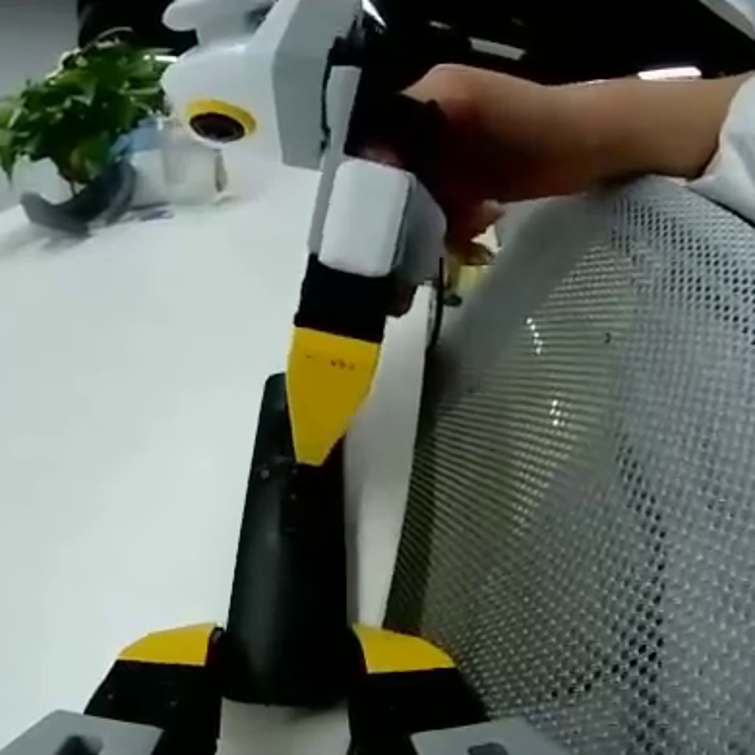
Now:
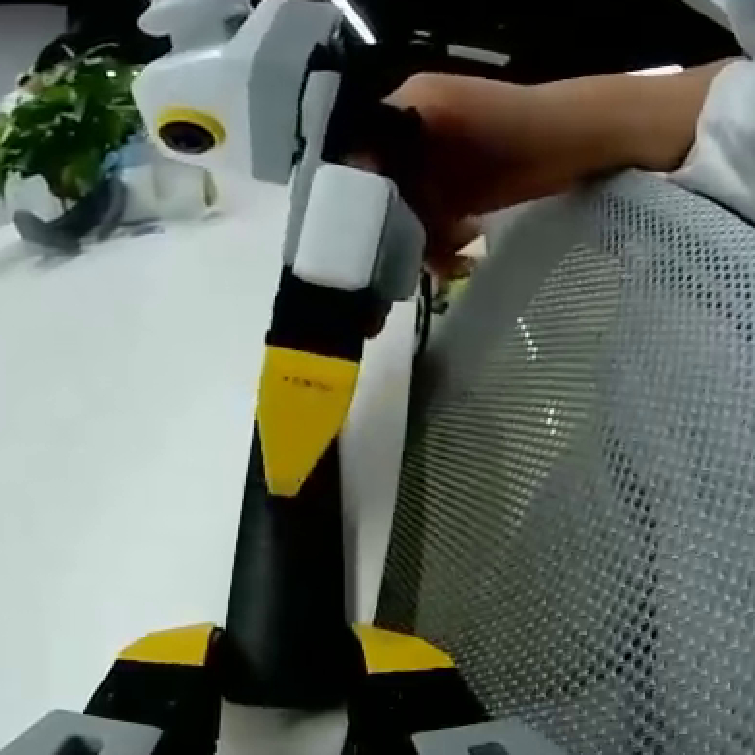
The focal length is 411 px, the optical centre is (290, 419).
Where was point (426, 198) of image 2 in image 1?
[446, 189]
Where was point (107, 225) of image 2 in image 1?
[116, 209]
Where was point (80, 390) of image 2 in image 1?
[87, 377]
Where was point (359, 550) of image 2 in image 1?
[361, 548]
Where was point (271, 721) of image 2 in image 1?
[274, 718]
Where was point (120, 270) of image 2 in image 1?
[130, 254]
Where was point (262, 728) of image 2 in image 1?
[264, 726]
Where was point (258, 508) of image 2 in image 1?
[265, 501]
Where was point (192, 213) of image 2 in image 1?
[203, 198]
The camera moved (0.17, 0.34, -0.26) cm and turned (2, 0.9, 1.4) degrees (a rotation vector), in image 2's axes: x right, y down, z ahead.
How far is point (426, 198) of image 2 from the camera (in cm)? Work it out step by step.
Match in image 1: (446, 189)
Lens distortion: too large to triangulate
Depth by eye ≈ 13.3 cm
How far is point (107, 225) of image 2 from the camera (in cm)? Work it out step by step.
Match in image 1: (116, 209)
Lens distortion: too large to triangulate
Depth by eye ≈ 50.9 cm
